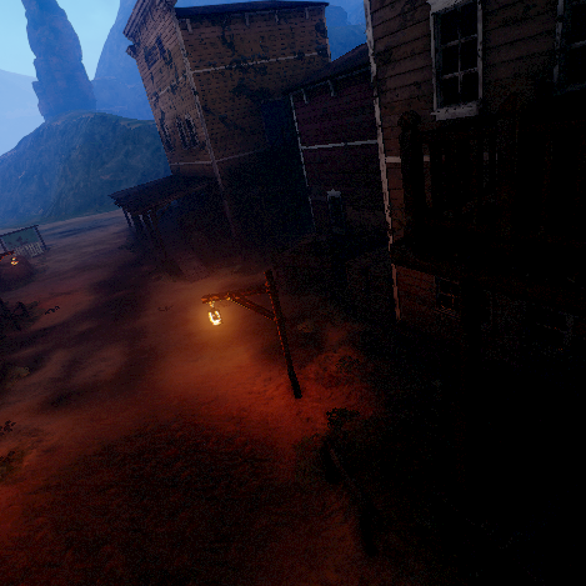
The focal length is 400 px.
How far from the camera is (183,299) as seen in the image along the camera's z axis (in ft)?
58.9

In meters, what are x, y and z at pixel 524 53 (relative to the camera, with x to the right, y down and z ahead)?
(3.09, -3.19, 5.44)

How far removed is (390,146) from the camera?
820 centimetres

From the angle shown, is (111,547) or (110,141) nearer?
(111,547)

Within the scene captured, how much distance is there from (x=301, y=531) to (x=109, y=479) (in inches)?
183

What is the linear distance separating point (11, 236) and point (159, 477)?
114 ft

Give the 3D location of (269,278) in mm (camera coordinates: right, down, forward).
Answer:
(-501, -306, 8562)

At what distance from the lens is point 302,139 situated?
16.5 metres

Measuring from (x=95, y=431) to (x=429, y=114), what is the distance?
10.6m

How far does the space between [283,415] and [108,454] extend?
13.9ft

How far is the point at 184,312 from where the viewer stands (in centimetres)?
1643

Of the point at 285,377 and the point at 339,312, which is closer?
the point at 285,377

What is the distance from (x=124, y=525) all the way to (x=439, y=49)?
394 inches

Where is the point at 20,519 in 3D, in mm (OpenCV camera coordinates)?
(-5574, 4641, 8084)

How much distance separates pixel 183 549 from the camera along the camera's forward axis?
6.70 metres

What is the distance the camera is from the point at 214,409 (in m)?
10.1

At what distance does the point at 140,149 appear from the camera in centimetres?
6035

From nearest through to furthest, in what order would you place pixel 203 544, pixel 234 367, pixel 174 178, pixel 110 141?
pixel 203 544, pixel 234 367, pixel 174 178, pixel 110 141

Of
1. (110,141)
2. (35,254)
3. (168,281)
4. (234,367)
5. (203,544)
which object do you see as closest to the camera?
(203,544)

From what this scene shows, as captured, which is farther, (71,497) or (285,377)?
(285,377)

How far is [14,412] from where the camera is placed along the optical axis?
471 inches

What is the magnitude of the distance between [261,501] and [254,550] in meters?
0.92

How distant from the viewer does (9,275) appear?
26.8 m
